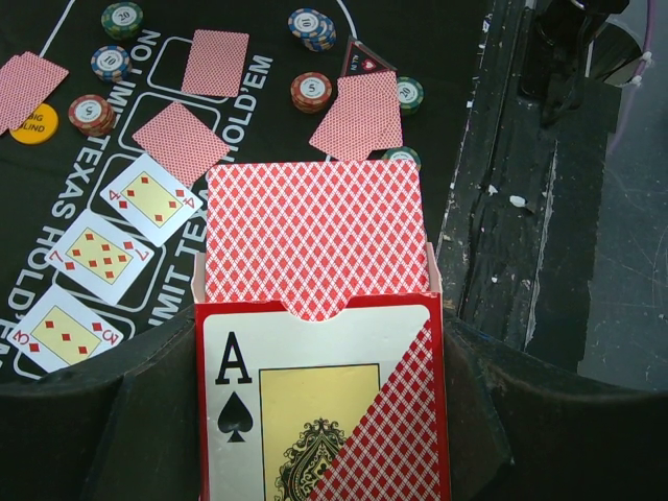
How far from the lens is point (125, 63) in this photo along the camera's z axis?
440mm

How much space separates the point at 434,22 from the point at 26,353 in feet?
1.833

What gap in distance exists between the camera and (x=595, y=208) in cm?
42.8

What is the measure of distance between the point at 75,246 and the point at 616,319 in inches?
21.00

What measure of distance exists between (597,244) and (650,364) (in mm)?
123

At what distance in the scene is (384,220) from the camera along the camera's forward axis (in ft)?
0.384

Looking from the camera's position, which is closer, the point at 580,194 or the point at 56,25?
the point at 580,194

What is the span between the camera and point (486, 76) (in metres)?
0.470

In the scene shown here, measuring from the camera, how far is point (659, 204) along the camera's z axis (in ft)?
1.417

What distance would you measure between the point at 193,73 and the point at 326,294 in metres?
0.431

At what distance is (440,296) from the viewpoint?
10.9cm

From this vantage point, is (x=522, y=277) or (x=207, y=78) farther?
(x=207, y=78)

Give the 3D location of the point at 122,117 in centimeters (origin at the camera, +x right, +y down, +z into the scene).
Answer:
(-21.9, -14.7, 43.6)

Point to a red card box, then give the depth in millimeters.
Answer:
[325,408], 102 millimeters

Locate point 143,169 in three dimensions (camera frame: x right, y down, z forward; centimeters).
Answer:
(-18.9, -8.7, 42.0)

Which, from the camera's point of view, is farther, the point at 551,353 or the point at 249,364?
the point at 551,353

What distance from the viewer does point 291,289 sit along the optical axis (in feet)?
0.360

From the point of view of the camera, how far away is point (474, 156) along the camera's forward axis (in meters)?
0.443
